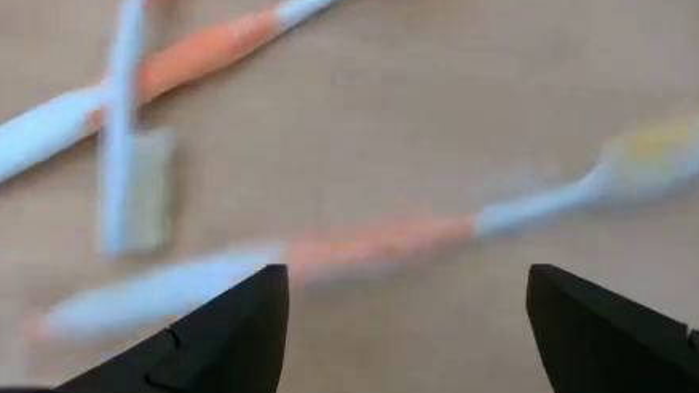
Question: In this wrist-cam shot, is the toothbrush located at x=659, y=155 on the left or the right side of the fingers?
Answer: Right.

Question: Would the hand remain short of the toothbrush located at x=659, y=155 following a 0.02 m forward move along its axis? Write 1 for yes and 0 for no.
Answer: 1

